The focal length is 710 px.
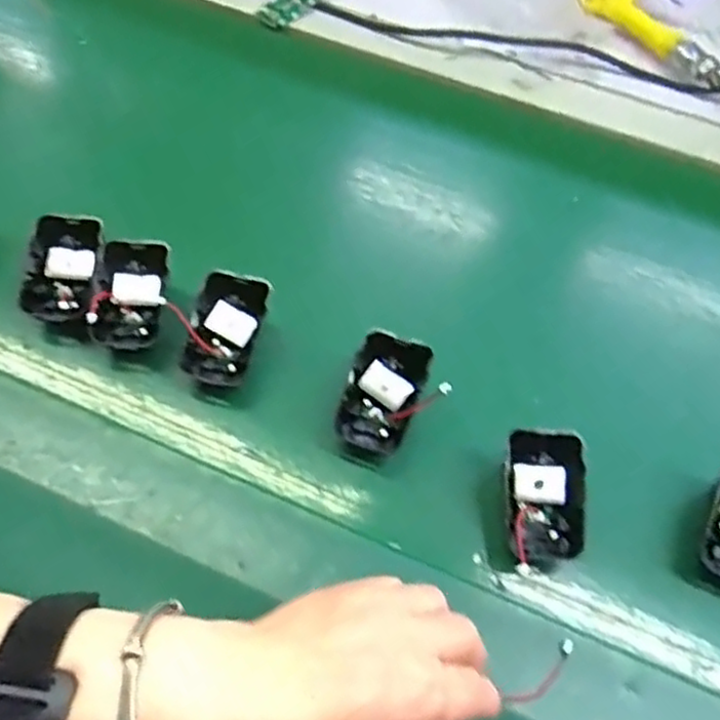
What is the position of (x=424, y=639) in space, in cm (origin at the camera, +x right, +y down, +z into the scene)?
(2.5, 11.1, 28.1)

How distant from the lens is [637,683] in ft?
1.172

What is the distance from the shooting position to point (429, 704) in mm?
259

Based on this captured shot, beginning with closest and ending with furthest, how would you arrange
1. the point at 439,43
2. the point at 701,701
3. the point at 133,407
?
the point at 701,701, the point at 133,407, the point at 439,43

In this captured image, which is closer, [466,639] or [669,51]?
[466,639]

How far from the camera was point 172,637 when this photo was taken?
0.257 meters

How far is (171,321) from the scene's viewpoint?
432 mm

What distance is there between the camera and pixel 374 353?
0.424m

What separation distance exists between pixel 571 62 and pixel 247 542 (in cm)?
50.5

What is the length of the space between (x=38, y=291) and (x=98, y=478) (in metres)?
0.131

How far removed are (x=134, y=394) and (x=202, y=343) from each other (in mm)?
53

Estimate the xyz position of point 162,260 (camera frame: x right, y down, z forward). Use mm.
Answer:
(-125, -63, 448)

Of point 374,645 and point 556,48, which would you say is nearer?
point 374,645

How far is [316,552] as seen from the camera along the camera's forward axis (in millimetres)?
384

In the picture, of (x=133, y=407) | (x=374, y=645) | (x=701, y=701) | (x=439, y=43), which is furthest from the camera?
(x=439, y=43)

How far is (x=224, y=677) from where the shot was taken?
0.249 meters

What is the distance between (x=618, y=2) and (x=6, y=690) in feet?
2.350

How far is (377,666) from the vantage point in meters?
0.262

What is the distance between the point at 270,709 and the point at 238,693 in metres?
0.012

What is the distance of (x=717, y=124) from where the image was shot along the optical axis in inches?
22.89

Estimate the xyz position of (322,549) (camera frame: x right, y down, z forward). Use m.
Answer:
(-0.020, 0.103, 0.386)

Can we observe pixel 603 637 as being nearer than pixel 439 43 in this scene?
Yes
